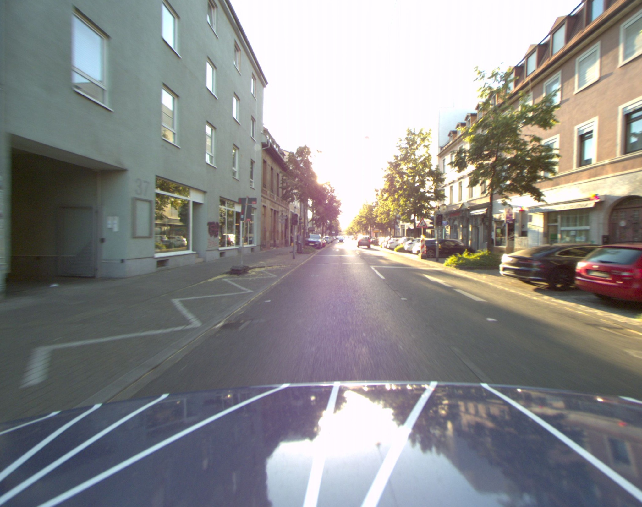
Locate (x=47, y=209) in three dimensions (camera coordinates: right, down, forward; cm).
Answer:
(-793, -132, 877)

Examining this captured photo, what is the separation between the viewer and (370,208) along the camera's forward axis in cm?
6264

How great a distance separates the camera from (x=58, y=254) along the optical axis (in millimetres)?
8792

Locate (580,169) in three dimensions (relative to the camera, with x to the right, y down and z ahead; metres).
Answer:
(13.67, -4.40, 14.03)

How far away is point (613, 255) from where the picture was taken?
6522 mm

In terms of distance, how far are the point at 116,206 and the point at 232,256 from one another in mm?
8530

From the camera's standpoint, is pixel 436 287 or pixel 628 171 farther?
pixel 628 171

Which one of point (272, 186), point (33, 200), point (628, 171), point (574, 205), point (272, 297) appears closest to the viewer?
point (272, 297)

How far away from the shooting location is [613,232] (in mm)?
12669

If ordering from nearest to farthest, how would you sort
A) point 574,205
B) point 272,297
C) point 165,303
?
1. point 165,303
2. point 272,297
3. point 574,205

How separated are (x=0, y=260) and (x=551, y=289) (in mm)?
13201

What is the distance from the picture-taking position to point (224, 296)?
8.08m

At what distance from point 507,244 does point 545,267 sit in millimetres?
14857

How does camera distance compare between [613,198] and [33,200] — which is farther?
[613,198]

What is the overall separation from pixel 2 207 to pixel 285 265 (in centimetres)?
1101

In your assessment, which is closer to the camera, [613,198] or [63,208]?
[63,208]

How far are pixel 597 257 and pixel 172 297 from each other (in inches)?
420

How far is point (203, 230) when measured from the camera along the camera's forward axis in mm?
13659

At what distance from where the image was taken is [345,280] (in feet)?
34.9

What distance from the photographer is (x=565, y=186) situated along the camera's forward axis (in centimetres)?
1504

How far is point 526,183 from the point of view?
13.0 metres

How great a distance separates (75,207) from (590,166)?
21.4m

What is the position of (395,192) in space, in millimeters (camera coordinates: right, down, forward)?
(7709, -6284, 28779)
